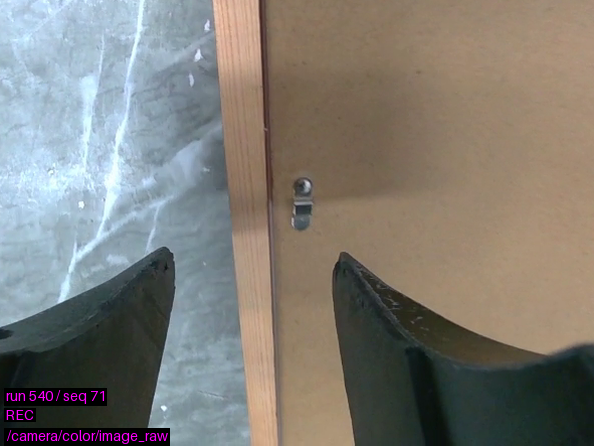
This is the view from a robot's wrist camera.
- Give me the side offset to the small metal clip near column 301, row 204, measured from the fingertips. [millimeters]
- Right by 18 millimeters.
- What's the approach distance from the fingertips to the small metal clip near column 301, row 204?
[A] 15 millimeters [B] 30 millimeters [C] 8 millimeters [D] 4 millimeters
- B
